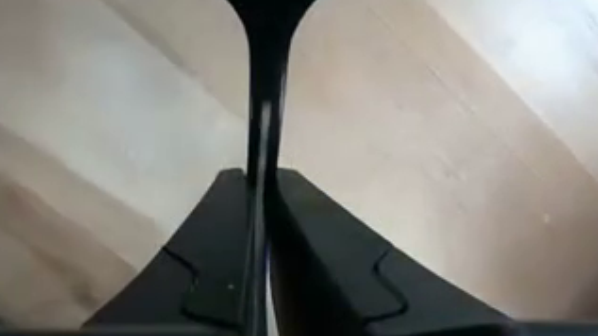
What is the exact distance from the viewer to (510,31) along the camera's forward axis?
0.426 feet

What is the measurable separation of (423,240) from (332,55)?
51mm

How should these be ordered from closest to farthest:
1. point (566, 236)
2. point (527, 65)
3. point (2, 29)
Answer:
point (2, 29)
point (527, 65)
point (566, 236)

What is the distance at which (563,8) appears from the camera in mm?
129

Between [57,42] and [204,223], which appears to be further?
[57,42]

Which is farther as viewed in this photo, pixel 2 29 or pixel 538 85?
pixel 538 85

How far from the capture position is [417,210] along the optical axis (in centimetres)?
14.7

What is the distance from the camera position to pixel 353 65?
129 mm

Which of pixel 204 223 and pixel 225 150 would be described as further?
pixel 225 150

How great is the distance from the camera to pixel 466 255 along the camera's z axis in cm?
15.5

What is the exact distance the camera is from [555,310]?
16.6cm

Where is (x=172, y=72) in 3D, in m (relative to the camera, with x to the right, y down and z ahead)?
(-0.026, -0.020, 0.123)

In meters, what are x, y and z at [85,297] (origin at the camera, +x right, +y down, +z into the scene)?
(-0.051, 0.031, 0.146)

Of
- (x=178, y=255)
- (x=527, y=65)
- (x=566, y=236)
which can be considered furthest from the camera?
(x=566, y=236)

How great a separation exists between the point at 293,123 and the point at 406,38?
0.095 ft

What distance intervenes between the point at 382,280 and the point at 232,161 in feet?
0.23

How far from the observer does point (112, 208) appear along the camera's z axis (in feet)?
0.45

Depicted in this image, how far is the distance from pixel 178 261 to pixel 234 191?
0.082 feet

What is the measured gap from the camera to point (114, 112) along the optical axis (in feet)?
0.41

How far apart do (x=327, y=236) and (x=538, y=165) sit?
0.268 ft

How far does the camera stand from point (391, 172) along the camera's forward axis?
142 mm

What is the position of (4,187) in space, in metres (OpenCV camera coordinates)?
(-0.065, 0.005, 0.130)

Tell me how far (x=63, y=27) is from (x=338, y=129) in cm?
6.1
